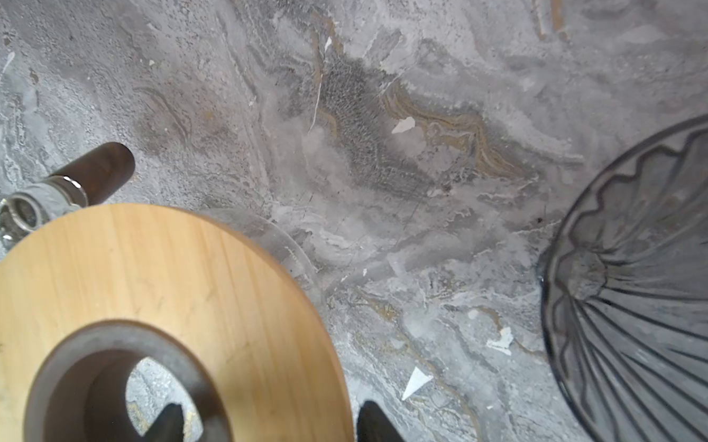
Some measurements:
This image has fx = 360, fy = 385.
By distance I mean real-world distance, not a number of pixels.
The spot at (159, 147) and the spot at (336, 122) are 0.11 m apart.
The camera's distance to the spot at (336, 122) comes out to 0.21 m.
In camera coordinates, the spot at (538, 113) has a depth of 0.21 m.
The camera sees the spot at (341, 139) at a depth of 0.21 m.
